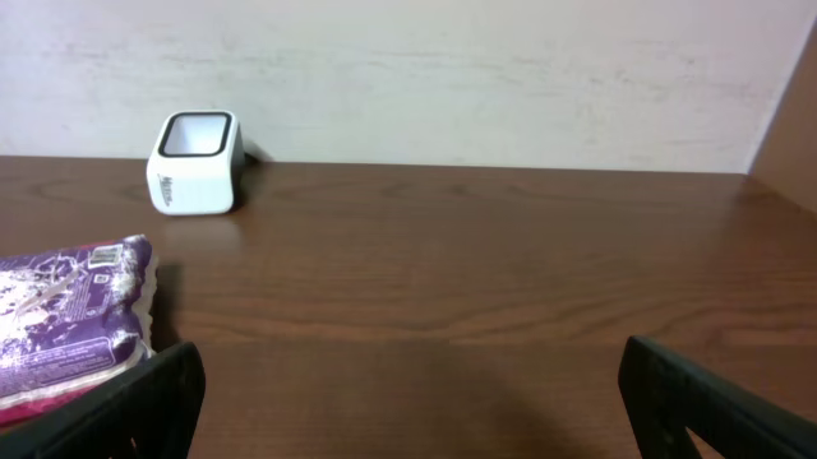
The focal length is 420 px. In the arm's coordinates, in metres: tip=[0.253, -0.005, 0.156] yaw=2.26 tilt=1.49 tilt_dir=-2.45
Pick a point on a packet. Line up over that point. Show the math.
Packet: pixel (70, 324)
Spot straight below the gripper: below the picture
Offset right in the picture ≈ -0.200 m
Offset up in the picture ≈ 0.118 m
Picture right, in the arm's axes = (cos(yaw), sin(yaw)) = (cos(2.26), sin(2.26)) = (-0.636, 0.772)
Picture up, in the arm's axes = (-sin(yaw), cos(yaw)) = (-0.772, -0.636)
Move = offset right × picture right + offset up × picture up = -0.200 × (-0.636, 0.772) + 0.118 × (-0.772, -0.636) = (0.036, -0.229) m
Goal = tip + move = (0.253, -0.005) + (0.036, -0.229) = (0.289, -0.234) m
Length of the move = √(0.036² + (-0.229)²) = 0.232 m
Already lined up (within 0.02 m)? 0.232 ≥ 0.02, so no
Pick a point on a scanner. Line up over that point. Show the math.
Scanner: pixel (195, 162)
Spot straight below the gripper: below the picture
Offset right in the picture ≈ -0.228 m
Offset up in the picture ≈ 0.354 m
Picture right, in the arm's axes = (cos(yaw), sin(yaw)) = (cos(2.26), sin(2.26)) = (-0.636, 0.772)
Picture up, in the arm's axes = (-sin(yaw), cos(yaw)) = (-0.772, -0.636)
Move = offset right × picture right + offset up × picture up = -0.228 × (-0.636, 0.772) + 0.354 × (-0.772, -0.636) = (-0.128, -0.401) m
Goal = tip + move = (0.253, -0.005) + (-0.128, -0.401) = (0.125, -0.406) m
Length of the move = √((-0.128)² + (-0.401)²) = 0.421 m
Already lined up (within 0.02 m)? 0.421 ≥ 0.02, so no
